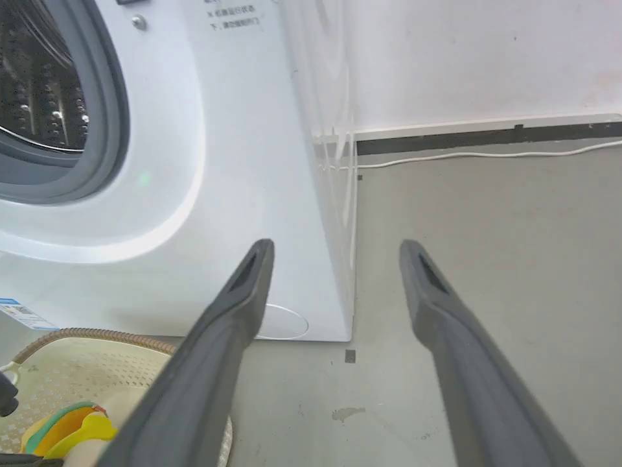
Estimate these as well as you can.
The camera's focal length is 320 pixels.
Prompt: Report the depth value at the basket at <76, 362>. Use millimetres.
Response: 469 millimetres.

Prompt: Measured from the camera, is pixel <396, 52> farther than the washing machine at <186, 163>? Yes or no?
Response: Yes.

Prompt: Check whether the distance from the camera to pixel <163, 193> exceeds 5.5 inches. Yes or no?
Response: Yes.

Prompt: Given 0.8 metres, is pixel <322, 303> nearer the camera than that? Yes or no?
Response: Yes.

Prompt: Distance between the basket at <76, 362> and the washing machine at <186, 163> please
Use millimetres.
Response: 387 millimetres.

